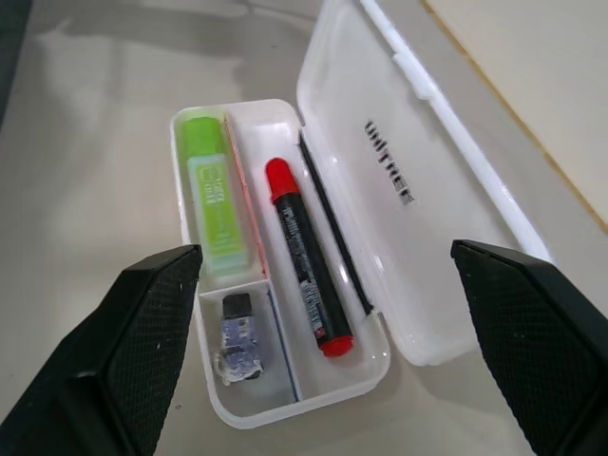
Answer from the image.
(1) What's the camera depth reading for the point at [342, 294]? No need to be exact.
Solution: 0.21 m
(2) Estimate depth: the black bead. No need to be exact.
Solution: No black bead in view
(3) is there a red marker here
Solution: Yes
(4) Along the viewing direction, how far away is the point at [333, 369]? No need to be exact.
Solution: 0.19 m
